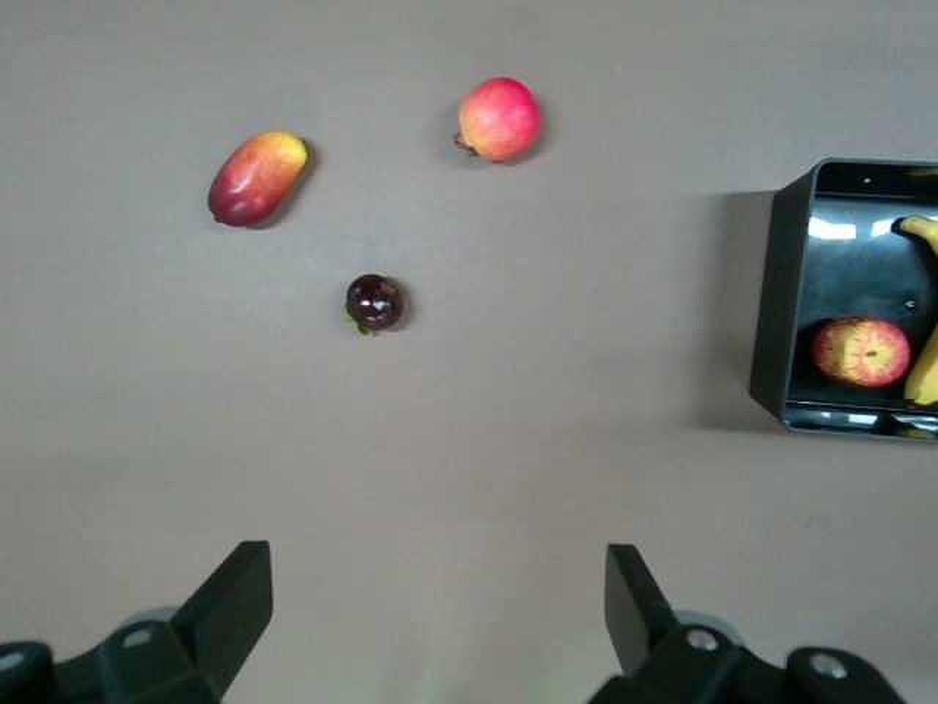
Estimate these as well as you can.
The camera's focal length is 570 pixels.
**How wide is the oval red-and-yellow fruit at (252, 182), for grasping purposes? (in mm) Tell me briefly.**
roughly 64 mm

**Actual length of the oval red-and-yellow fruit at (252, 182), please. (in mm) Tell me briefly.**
Around 116 mm long.

